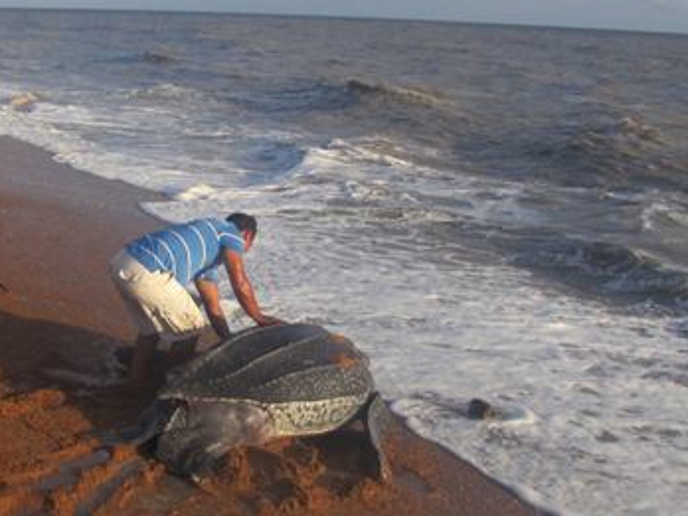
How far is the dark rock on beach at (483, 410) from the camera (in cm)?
482.4
